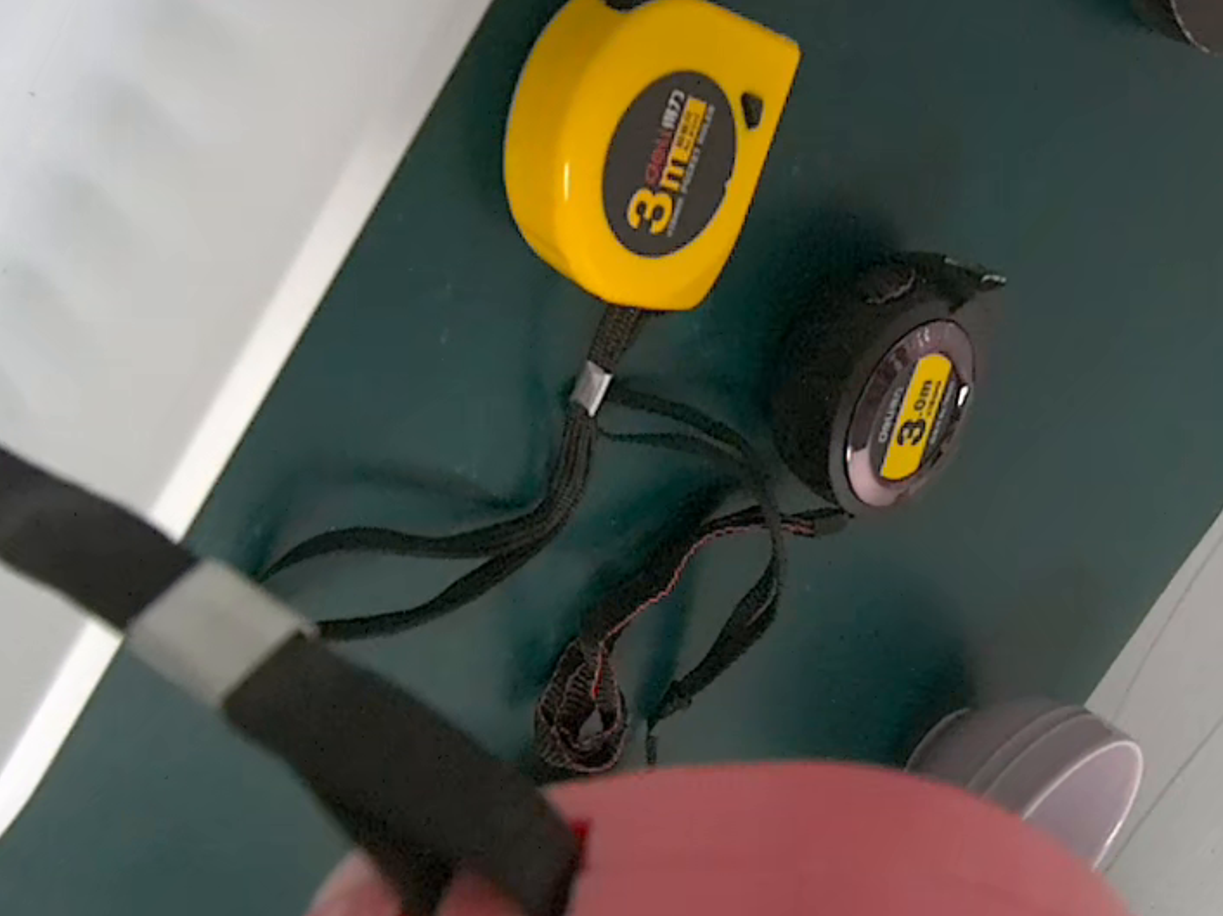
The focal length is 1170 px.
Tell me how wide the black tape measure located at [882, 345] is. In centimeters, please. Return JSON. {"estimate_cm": 5}
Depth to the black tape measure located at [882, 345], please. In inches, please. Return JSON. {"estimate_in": 11}
